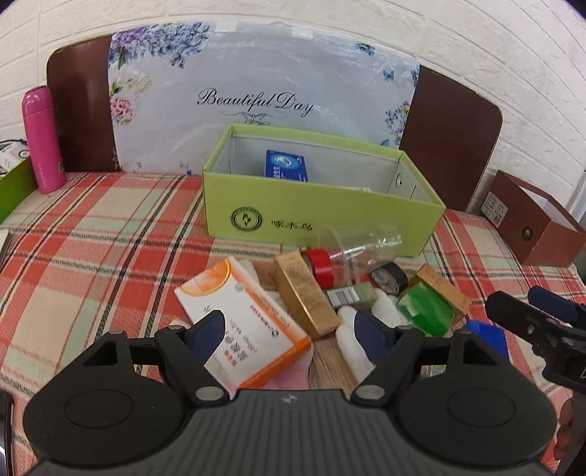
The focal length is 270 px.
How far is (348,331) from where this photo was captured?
21.6cm

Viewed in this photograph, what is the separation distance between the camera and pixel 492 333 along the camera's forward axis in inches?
7.89

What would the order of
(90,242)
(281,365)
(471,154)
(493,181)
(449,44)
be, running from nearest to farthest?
(281,365) → (90,242) → (449,44) → (471,154) → (493,181)

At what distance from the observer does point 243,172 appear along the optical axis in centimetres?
41.3

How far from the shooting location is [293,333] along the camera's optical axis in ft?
0.657

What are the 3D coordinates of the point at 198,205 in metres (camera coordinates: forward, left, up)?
(0.355, 0.124, 0.058)

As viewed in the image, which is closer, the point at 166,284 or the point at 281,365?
the point at 281,365

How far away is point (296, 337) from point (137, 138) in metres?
0.401

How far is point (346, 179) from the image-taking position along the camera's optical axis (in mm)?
426

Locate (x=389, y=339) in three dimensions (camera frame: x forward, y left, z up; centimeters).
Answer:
(9.8, -4.0, -3.6)

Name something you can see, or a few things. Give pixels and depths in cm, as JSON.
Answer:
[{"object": "green box", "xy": [315, 212], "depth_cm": 28.8}]

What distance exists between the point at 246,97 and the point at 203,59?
0.090 meters

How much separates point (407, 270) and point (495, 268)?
192 millimetres

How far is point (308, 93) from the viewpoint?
0.350 m

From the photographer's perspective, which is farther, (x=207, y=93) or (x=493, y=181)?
(x=493, y=181)

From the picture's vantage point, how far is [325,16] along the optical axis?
11.30 inches

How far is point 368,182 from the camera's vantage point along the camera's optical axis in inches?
16.90
